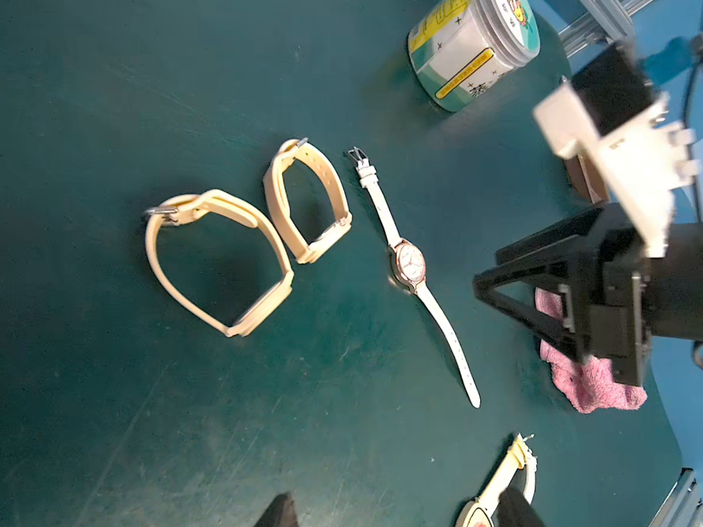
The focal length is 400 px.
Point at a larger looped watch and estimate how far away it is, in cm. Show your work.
Location: (263, 305)
Edge pixels: (162, 203), (274, 309)
Size in the image = √((274 − 162)² + (309 − 203)²) = 154 px
Actual size ≈ 6.5 cm
Distance = focal length × actual size ÷ size in the image = 400 × 6.5 ÷ 154 = 16.9 cm
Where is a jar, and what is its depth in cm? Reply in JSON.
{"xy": [475, 38], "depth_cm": 31.4}
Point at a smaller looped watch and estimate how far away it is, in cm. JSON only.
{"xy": [326, 242], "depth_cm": 21.4}
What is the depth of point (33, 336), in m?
0.148
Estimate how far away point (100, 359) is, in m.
0.159
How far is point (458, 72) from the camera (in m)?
0.339
